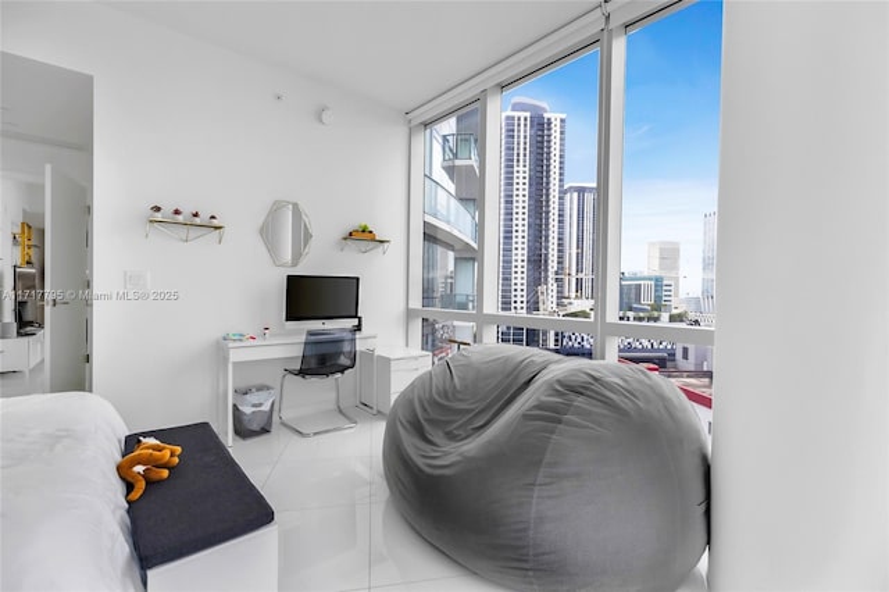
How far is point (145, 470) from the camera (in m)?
1.47
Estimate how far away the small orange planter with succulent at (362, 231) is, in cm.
399.2
